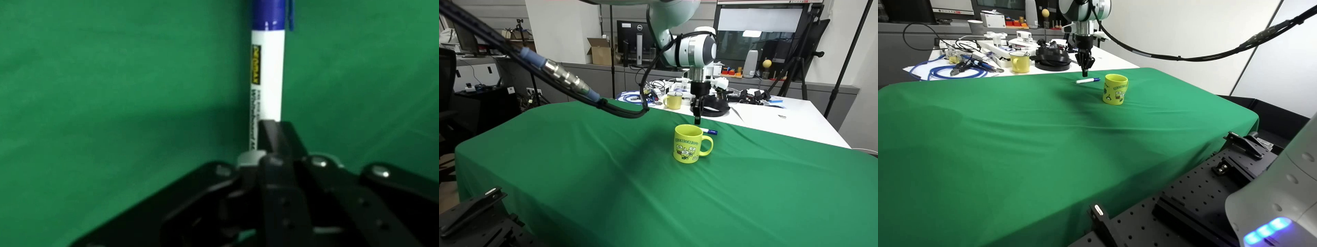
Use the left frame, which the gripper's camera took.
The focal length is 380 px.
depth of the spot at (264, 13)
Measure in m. 0.168
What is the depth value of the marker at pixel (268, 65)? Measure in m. 0.174
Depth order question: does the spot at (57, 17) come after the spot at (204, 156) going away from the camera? No
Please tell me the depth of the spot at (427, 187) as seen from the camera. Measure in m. 0.116
